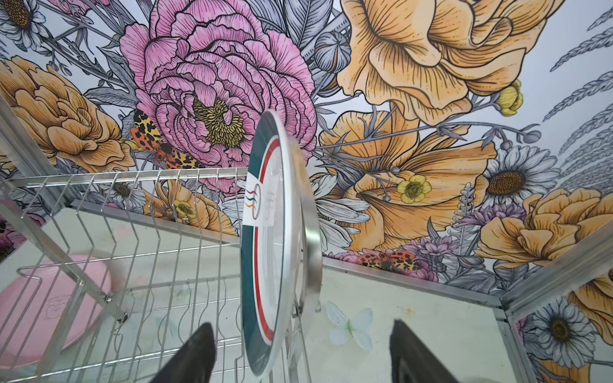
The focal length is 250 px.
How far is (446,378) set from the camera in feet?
0.21

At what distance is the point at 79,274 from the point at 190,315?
0.684 ft

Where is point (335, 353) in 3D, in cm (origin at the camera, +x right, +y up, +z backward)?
(5.7, -29.8, -49.0)

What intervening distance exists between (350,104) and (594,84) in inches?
11.85

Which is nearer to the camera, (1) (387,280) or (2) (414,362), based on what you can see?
(2) (414,362)

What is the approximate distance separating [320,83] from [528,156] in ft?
1.11

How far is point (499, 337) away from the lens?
1.800ft

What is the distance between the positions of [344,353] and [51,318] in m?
0.57

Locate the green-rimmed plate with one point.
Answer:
(277, 242)

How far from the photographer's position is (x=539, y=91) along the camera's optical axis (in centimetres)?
33.6

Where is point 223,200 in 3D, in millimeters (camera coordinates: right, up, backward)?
(-196, -21, -588)

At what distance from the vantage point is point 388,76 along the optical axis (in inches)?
14.04

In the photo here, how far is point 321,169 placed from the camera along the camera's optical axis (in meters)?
0.48

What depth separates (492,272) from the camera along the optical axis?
1.910 feet

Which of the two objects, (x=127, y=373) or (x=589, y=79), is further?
(x=127, y=373)

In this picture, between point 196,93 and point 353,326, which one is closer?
point 196,93

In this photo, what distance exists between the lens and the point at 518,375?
506 mm

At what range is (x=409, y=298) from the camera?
587 millimetres
